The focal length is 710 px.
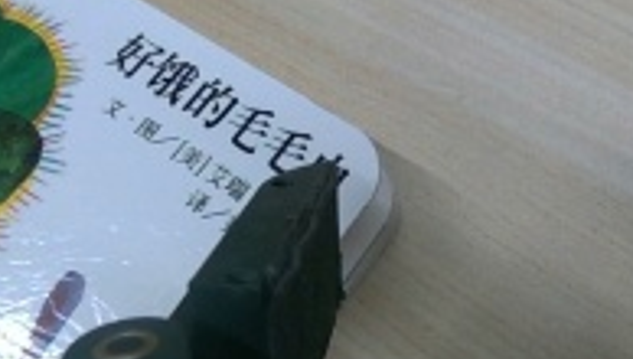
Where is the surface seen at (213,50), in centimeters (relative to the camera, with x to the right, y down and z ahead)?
(-1.8, -2.3, 13.3)

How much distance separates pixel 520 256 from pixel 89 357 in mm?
80

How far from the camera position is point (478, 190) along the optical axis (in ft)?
0.429

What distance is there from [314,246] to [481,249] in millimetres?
54

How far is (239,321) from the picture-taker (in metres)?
0.070

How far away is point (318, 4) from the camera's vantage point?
0.156 meters

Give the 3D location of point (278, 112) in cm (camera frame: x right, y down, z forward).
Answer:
(-0.6, -1.2, 12.6)

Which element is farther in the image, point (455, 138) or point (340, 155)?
point (455, 138)

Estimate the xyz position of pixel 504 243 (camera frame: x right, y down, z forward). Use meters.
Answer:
(0.034, 0.012, 0.126)

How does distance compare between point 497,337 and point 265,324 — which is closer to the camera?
point 265,324

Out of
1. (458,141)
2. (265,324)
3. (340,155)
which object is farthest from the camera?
(458,141)

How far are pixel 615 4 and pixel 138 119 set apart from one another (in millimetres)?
96

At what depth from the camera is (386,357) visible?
123mm

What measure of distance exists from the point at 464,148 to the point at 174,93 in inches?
2.12

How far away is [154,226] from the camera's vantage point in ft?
0.401

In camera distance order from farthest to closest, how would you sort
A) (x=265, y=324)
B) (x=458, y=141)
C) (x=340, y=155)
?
(x=458, y=141), (x=340, y=155), (x=265, y=324)

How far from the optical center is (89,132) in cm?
13.2

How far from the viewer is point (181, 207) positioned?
123mm

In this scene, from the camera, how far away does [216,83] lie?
131mm

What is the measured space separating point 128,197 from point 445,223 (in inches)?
2.15

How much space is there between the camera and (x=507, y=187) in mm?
130

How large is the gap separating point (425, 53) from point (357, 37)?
15 millimetres

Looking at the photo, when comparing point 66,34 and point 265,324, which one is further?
point 66,34
